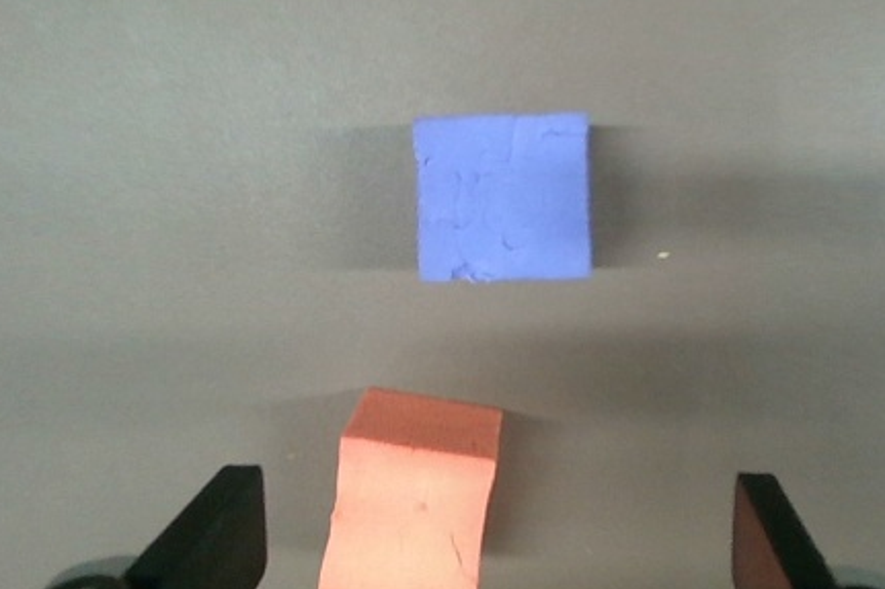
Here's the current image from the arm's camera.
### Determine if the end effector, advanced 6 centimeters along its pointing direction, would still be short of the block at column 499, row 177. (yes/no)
Yes.

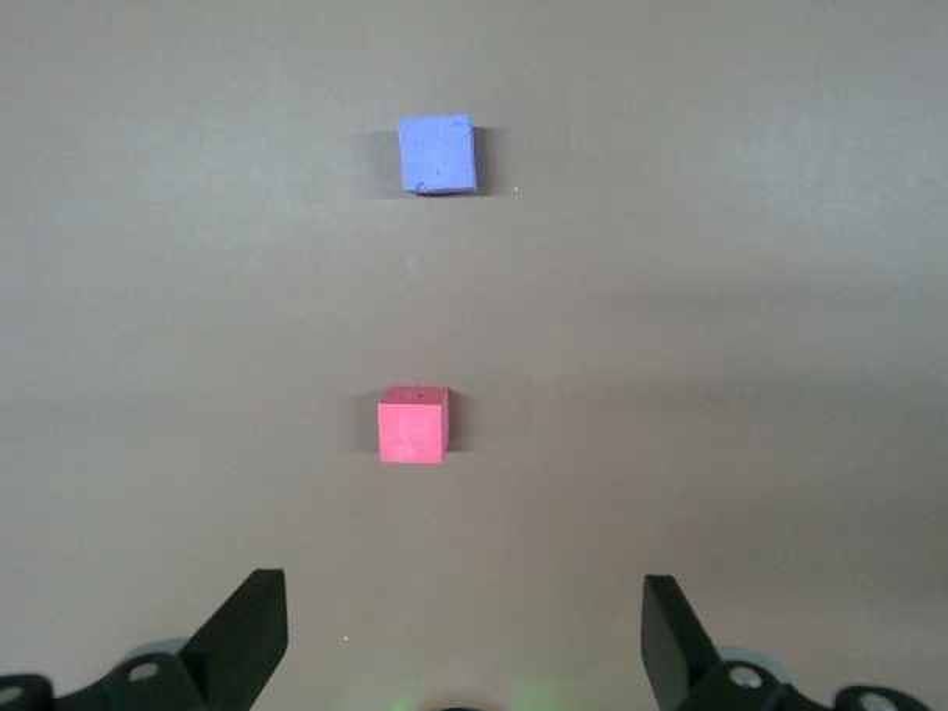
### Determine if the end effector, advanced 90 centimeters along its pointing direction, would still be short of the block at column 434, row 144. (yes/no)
No.

